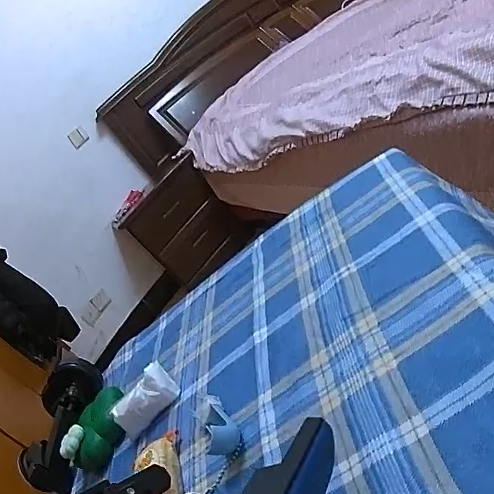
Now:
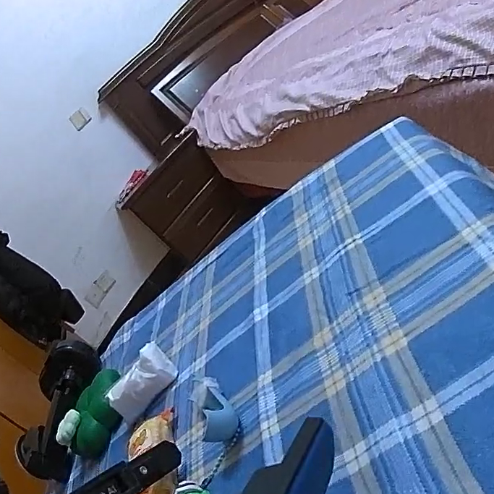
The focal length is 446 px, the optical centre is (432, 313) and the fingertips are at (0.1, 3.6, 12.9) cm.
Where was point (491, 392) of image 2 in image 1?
[472, 408]
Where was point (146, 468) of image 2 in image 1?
[134, 489]
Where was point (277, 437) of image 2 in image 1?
[276, 450]
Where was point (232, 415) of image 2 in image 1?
[234, 430]
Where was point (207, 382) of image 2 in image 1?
[210, 399]
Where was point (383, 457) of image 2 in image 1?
[375, 468]
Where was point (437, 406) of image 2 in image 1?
[423, 421]
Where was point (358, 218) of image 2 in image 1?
[352, 247]
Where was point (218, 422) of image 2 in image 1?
[220, 437]
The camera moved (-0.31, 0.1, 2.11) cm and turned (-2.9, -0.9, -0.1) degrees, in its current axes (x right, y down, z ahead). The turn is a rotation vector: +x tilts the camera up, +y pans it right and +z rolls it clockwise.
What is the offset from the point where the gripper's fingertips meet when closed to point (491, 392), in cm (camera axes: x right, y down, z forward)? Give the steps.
In image 1: (472, 408)
Lens distortion: too large to triangulate
Depth ≈ 17.9 cm
Right of the camera = (x − centre x) × depth ÷ focal length = (491 − 432) × 17.9 ÷ 446 = 2.4 cm
Down from the camera = (y − centre y) × depth ÷ focal length = (392 − 313) × 17.9 ÷ 446 = 3.2 cm
Offset = (right, down, depth) − fingertips = (2.4, 3.2, 17.9) − (0.1, 3.6, 12.9) = (2.3, -0.4, 5.0) cm
If I closed now, would that point be between the fingertips? no
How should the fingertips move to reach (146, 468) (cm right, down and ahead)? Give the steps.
In image 1: (134, 489)
Lens distortion: too large to triangulate
Depth ≈ 20.7 cm
Right of the camera ≈ -16.5 cm
Down from the camera ≈ 8.9 cm
Offset = (right, down, depth) − fingertips = (-16.5, 8.9, 20.7) − (0.1, 3.6, 12.9) = (-16.6, 5.3, 7.8) cm
If I closed now, would that point be between the fingertips? no
